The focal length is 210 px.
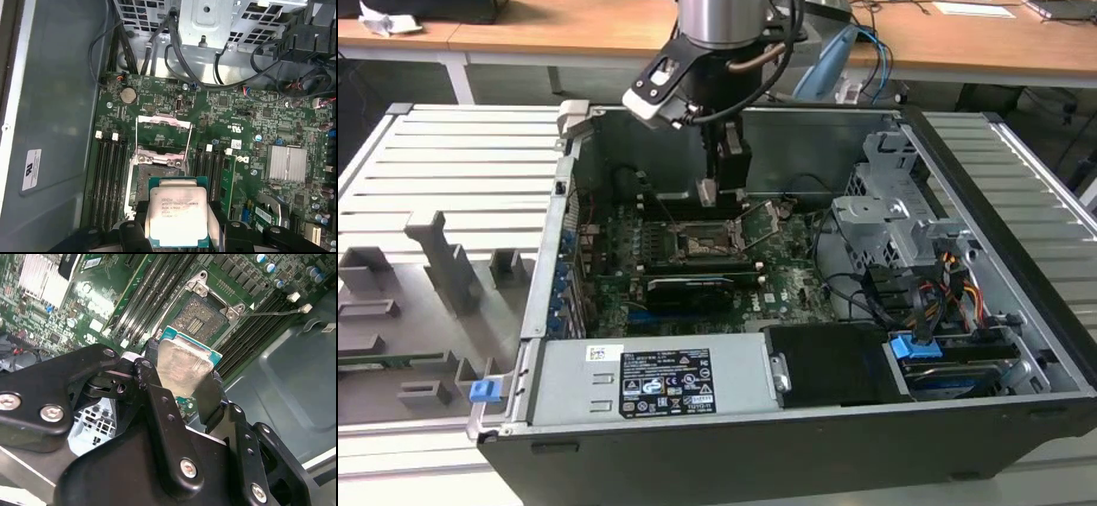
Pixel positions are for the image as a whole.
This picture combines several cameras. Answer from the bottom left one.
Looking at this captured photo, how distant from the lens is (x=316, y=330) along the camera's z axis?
0.705 ft

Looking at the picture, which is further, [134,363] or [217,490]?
[134,363]

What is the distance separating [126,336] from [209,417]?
15.8 cm

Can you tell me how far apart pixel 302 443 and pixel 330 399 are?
4.3 cm

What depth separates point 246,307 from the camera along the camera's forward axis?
0.231 m

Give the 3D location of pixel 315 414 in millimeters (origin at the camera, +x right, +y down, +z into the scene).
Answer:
(123, 30, 170)

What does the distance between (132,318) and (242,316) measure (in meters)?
0.125

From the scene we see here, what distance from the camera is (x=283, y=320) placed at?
0.778ft

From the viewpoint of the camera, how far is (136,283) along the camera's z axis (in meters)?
0.204

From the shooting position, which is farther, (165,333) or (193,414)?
(193,414)

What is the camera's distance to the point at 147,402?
0.084 meters

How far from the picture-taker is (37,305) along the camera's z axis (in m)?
0.234

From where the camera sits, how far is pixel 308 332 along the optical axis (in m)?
0.223

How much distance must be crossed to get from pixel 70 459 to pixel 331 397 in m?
0.194

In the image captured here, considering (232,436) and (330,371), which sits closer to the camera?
(232,436)

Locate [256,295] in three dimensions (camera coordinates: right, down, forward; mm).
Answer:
(98, -90, 224)

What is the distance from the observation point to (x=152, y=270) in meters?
0.210

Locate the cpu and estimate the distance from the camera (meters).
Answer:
(180, 367), 0.146 meters
